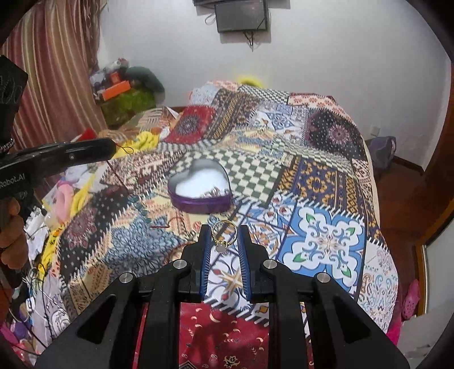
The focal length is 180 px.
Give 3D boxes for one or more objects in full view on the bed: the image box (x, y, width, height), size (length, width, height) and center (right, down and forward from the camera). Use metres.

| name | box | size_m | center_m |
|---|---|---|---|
| purple heart-shaped box | [168, 159, 65, 55] | [0.101, 0.092, 0.029] | [-0.043, 0.004, 0.290] |

